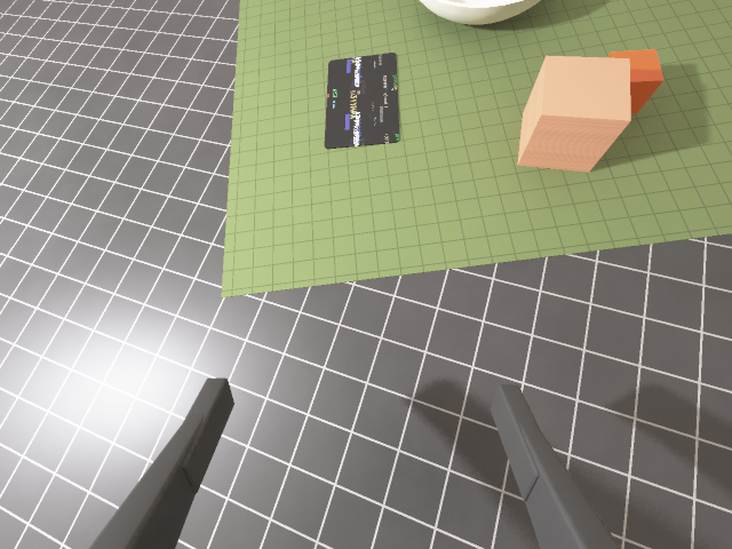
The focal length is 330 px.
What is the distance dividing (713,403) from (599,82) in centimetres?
16.9

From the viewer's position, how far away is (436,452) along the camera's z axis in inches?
6.57

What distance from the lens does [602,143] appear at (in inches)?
7.16

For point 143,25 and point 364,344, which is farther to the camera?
point 143,25

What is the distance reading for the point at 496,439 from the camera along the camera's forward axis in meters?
0.165

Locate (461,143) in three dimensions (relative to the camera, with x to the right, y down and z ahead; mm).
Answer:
(65, -89, 224)

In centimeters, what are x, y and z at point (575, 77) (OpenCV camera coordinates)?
(11.3, -10.6, 17.8)

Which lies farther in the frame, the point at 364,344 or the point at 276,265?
the point at 276,265

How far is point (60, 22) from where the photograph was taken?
33.6cm

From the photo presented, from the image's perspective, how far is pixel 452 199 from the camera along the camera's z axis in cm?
21.1

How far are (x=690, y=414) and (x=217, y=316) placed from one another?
0.840 ft

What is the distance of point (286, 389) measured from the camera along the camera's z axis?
18.7 centimetres

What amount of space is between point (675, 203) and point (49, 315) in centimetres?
40.1

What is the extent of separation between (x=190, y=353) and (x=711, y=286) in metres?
0.294

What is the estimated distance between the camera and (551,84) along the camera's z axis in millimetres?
179

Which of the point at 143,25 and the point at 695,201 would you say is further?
the point at 143,25

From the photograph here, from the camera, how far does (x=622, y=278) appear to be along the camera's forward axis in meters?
0.182

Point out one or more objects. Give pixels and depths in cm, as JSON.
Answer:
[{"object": "card", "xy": [361, 102], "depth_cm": 24.6}, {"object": "cube", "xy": [574, 112], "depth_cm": 17.1}]
